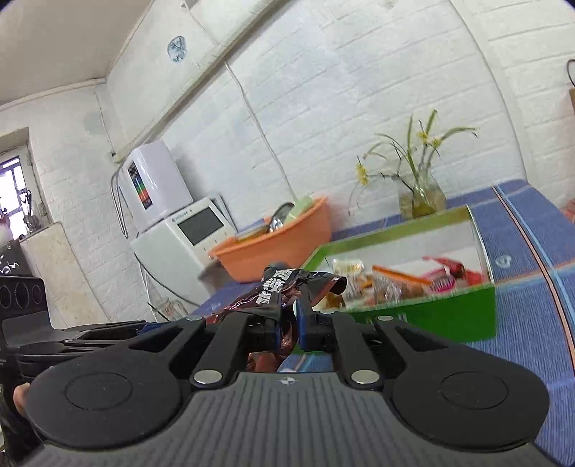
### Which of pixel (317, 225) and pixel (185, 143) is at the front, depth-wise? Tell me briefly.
Pixel (317, 225), I think.

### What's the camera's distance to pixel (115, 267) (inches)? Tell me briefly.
41.1 in from the camera.

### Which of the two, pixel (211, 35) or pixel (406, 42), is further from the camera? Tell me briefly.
It would be pixel (211, 35).

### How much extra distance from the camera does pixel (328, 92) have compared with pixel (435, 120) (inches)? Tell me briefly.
My estimate is 4.1 in.

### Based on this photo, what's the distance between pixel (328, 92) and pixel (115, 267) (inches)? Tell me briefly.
About 44.3 in, straight-line.

